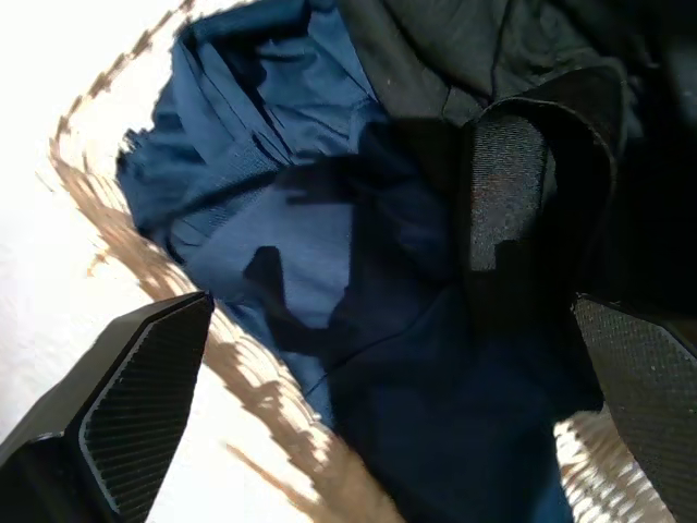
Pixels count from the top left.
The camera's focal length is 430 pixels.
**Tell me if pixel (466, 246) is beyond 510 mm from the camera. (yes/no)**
no

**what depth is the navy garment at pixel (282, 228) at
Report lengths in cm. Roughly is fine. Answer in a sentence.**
The z-distance from the camera to the navy garment at pixel (282, 228) is 20 cm.

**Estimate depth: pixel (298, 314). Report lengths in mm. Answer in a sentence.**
Pixel (298, 314) lies at roughly 205 mm from the camera.

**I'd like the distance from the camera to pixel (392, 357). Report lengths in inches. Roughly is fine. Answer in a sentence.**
The range from the camera to pixel (392, 357) is 8 in.

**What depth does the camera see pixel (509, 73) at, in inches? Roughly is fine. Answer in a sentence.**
The depth of pixel (509, 73) is 8 in.

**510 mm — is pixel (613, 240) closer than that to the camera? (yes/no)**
yes

